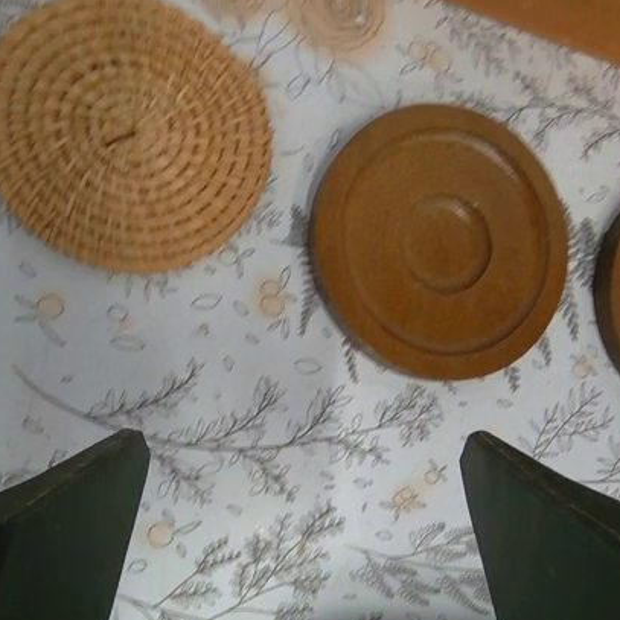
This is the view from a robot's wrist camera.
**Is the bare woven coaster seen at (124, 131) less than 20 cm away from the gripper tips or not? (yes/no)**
Yes

